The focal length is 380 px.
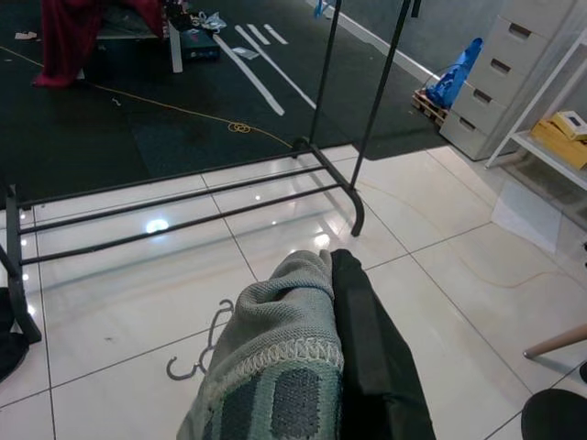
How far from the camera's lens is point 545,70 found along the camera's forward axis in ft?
5.047

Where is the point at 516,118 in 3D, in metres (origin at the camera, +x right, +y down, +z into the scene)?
(0.998, -0.453, 1.695)

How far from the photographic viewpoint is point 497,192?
1.650 m

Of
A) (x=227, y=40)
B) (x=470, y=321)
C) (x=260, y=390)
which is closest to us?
(x=260, y=390)

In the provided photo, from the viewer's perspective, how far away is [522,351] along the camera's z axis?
43.47 inches

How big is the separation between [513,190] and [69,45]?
78.58 inches

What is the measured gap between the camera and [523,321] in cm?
118.1

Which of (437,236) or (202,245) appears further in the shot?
(437,236)

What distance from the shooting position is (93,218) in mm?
1077

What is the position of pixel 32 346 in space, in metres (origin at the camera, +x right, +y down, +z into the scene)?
(-0.625, 0.302, 0.854)

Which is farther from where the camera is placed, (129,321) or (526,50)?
(526,50)

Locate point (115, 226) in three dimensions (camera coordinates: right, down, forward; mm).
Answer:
(-570, 30, 1132)

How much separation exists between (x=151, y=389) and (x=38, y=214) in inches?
26.42

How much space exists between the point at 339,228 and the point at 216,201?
442 mm

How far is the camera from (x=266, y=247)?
1186 mm

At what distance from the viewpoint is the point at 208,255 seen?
1.121 metres

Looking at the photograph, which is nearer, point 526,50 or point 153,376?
point 153,376

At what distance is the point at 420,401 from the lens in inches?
2.55

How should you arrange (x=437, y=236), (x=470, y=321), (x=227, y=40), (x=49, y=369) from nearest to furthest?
(x=49, y=369), (x=470, y=321), (x=437, y=236), (x=227, y=40)

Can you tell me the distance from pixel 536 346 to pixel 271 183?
100.5 centimetres

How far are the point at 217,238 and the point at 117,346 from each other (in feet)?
1.367

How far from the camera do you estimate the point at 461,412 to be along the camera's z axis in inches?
37.20

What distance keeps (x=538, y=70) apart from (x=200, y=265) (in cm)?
153.8
